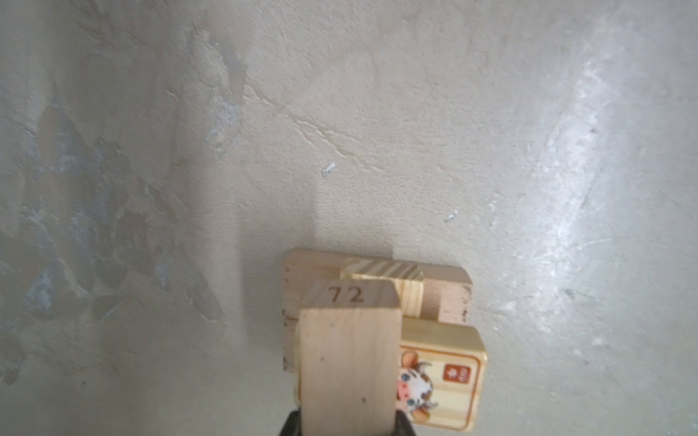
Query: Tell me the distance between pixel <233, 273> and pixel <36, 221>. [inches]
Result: around 4.0 inches
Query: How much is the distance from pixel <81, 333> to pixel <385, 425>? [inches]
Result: around 6.9 inches
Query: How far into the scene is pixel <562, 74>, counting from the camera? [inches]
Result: around 4.5 inches
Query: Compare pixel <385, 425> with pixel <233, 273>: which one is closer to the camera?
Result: pixel <385, 425>
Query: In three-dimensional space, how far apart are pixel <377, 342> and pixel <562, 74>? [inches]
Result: around 4.3 inches
